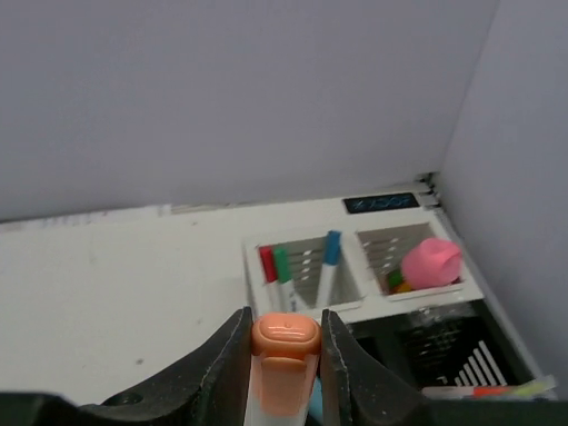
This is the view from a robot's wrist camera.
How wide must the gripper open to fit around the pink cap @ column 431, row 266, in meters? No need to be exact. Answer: 0.05 m.
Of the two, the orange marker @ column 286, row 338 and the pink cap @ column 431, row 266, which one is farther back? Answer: The pink cap.
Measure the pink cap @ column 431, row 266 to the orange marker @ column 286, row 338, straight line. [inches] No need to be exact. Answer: 10 in.
